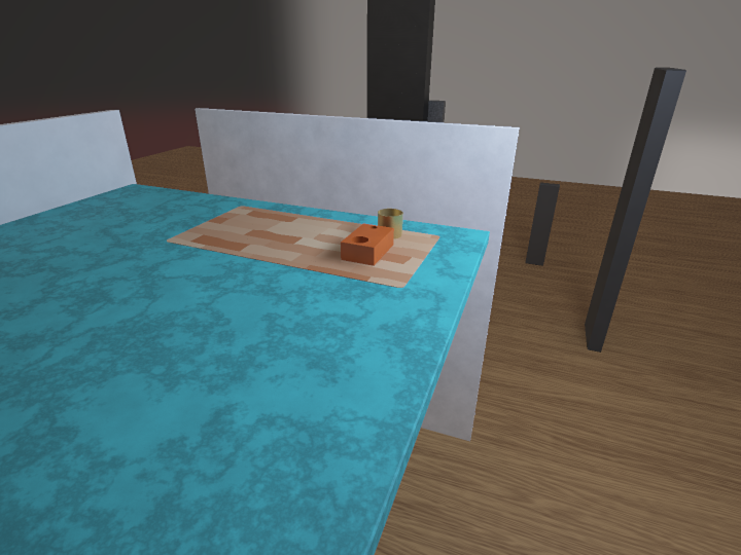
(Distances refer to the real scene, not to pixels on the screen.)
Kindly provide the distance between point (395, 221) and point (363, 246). 13.1 centimeters
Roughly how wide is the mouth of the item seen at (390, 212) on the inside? 4.6 centimeters
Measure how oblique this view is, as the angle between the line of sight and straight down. 63°
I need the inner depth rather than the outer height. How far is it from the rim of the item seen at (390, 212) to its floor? 4.3 centimeters
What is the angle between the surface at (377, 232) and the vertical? 88°
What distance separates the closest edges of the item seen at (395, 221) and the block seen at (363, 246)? 2.3 centimeters
